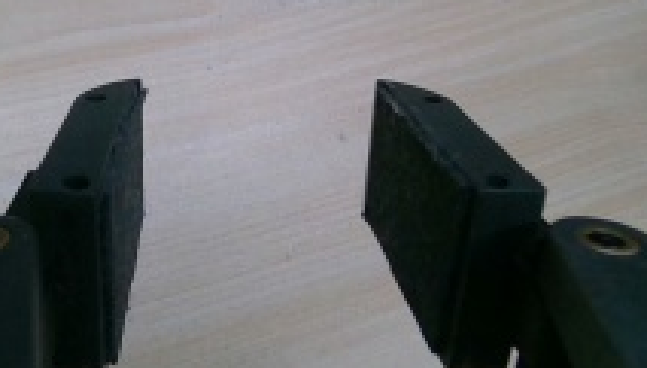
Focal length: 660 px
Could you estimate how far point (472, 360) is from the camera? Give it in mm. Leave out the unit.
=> 92
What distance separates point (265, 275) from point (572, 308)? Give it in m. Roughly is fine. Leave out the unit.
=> 0.11
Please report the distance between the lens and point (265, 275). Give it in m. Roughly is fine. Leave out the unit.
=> 0.18
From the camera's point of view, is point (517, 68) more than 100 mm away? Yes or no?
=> yes
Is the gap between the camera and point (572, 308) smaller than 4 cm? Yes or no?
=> no
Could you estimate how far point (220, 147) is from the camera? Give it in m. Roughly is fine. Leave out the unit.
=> 0.19
